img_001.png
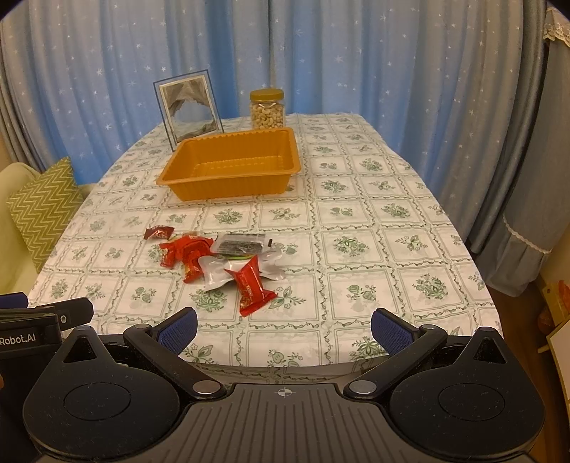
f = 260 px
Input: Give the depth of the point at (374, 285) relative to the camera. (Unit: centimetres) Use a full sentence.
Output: Looking through the camera, the point at (374, 285) is about 34.1 centimetres away.
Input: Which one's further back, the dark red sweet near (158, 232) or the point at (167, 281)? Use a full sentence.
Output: Measured from the camera, the farther of the dark red sweet near (158, 232) and the point at (167, 281) is the dark red sweet near (158, 232).
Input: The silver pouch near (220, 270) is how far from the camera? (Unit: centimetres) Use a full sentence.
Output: The silver pouch near (220, 270) appears at a camera distance of 35.5 centimetres.
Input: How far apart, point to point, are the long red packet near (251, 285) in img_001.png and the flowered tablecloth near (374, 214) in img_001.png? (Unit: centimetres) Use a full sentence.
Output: As the crow flies, the long red packet near (251, 285) in img_001.png to the flowered tablecloth near (374, 214) in img_001.png is 26.1 centimetres.
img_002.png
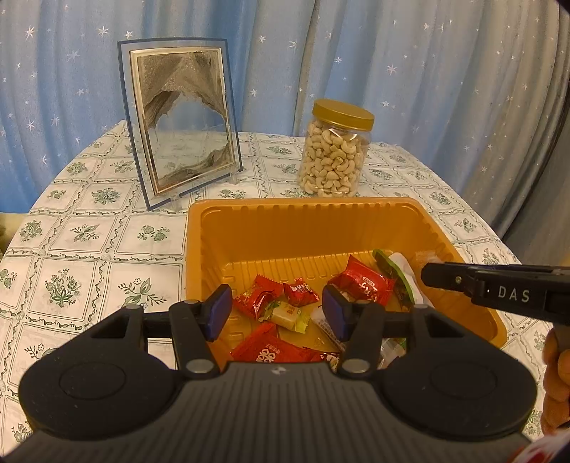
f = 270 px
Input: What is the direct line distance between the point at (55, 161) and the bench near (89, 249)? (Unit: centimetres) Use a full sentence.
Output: The point at (55, 161) and the bench near (89, 249) sit about 55.6 centimetres from each other.
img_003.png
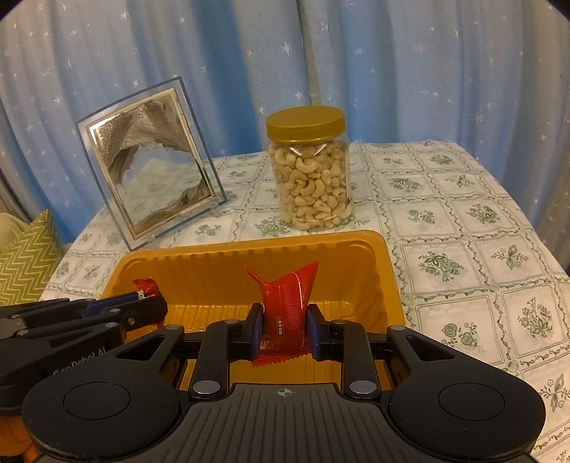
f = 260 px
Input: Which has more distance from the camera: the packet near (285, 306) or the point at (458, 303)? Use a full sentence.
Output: Of the point at (458, 303) and the packet near (285, 306), the more remote from the camera is the point at (458, 303).
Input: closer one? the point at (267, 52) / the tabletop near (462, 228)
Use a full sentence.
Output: When the point at (267, 52) and the tabletop near (462, 228) are compared by distance to the camera, the closer is the tabletop near (462, 228).
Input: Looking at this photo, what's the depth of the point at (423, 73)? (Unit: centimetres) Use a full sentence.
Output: The depth of the point at (423, 73) is 42.3 centimetres.
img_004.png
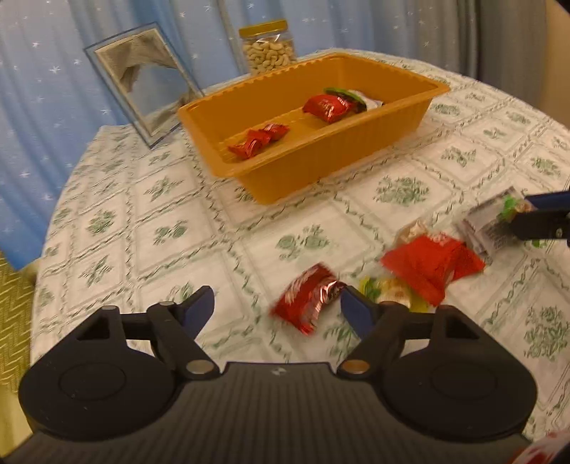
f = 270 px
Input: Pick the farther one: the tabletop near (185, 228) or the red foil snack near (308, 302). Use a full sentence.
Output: Looking at the tabletop near (185, 228) and the red foil snack near (308, 302), the one further back is the tabletop.
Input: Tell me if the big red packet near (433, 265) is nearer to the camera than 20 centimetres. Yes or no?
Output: Yes
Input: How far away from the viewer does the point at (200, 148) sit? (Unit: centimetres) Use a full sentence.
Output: The scene depth at the point at (200, 148) is 21.6 centimetres.
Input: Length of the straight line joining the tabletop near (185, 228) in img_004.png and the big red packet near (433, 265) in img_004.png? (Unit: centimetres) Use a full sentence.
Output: Measured point to point, the tabletop near (185, 228) in img_004.png and the big red packet near (433, 265) in img_004.png are 21.4 centimetres apart.
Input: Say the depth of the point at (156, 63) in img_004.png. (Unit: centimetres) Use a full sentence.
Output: The point at (156, 63) in img_004.png appears at a camera distance of 37.8 centimetres.
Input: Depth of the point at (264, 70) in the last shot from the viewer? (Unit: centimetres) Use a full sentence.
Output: From the lens, the point at (264, 70) in the last shot is about 43.2 centimetres away.
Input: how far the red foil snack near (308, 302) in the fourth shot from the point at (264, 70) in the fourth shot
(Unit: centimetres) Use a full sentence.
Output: In the real scene, the red foil snack near (308, 302) in the fourth shot and the point at (264, 70) in the fourth shot are separated by 43.6 centimetres, point to point.
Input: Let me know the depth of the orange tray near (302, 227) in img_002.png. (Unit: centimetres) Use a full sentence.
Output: The z-distance from the camera to the orange tray near (302, 227) in img_002.png is 28.3 centimetres.
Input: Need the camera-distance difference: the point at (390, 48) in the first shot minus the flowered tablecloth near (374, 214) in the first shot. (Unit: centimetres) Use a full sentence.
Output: Behind the flowered tablecloth near (374, 214) in the first shot, at a greater camera distance, sits the point at (390, 48) in the first shot, by 31.8 centimetres.
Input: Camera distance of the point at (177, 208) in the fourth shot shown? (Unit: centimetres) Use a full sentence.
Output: The camera is separated from the point at (177, 208) in the fourth shot shown by 27.2 centimetres.
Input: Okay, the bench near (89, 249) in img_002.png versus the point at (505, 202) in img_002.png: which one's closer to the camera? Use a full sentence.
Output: Comparing how far the bench near (89, 249) in img_002.png and the point at (505, 202) in img_002.png are from the camera, the nearer is the bench near (89, 249) in img_002.png.
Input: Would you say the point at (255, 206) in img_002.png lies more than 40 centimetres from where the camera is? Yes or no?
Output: No
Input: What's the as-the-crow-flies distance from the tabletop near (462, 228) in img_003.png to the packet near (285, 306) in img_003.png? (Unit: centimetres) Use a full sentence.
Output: The tabletop near (462, 228) in img_003.png and the packet near (285, 306) in img_003.png sit about 28.8 centimetres from each other.
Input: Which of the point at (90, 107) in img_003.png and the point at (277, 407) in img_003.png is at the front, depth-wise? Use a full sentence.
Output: Looking at the point at (90, 107) in img_003.png and the point at (277, 407) in img_003.png, the camera sits closer to the point at (277, 407) in img_003.png.
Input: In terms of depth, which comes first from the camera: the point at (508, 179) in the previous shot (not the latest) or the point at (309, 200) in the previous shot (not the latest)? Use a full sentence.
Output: Of the point at (508, 179) in the previous shot (not the latest) and the point at (309, 200) in the previous shot (not the latest), the lower depth value goes to the point at (309, 200) in the previous shot (not the latest).
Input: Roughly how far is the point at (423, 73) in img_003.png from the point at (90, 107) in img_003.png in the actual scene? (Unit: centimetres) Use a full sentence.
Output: The actual distance between the point at (423, 73) in img_003.png and the point at (90, 107) in img_003.png is close to 85.7 centimetres.
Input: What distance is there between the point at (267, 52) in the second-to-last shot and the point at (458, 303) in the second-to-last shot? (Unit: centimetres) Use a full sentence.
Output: Measured point to point, the point at (267, 52) in the second-to-last shot and the point at (458, 303) in the second-to-last shot are 52.4 centimetres apart.
